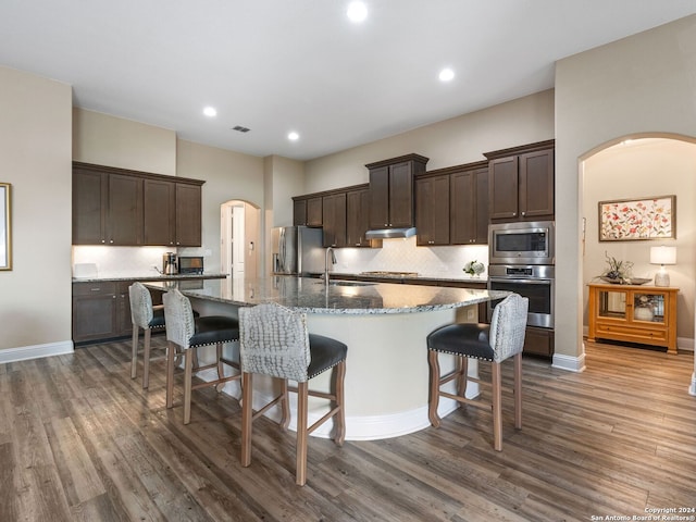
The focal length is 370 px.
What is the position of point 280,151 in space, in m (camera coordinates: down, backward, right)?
(-2.12, -7.09, -1.32)

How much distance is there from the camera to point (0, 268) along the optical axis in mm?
3996

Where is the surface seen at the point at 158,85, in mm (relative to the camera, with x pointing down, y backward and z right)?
(-2075, -4328, -2243)

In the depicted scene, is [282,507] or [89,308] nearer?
[282,507]

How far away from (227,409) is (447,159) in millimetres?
4450

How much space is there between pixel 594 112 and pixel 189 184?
5.50 meters

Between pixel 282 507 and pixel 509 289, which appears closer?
pixel 282 507

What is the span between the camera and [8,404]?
2871mm

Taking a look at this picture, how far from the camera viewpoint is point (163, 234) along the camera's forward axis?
18.6ft

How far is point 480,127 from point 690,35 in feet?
7.40

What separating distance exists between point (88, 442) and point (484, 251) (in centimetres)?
466

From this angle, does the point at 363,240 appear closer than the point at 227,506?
No

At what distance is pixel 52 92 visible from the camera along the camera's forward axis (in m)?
4.30

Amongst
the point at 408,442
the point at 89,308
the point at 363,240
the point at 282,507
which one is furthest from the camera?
the point at 363,240

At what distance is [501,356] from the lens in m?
2.22

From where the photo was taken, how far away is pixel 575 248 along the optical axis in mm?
3756

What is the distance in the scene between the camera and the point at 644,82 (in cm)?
335

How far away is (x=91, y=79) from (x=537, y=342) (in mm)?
5872

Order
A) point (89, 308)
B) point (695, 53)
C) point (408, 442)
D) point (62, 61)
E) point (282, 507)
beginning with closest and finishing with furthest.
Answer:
point (282, 507)
point (408, 442)
point (695, 53)
point (62, 61)
point (89, 308)

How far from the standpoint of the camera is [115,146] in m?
5.32

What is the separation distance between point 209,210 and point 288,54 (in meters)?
3.73

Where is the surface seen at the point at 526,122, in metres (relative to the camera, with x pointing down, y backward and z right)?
(-1.77, -4.66, 2.28)

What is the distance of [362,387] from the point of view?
237 centimetres
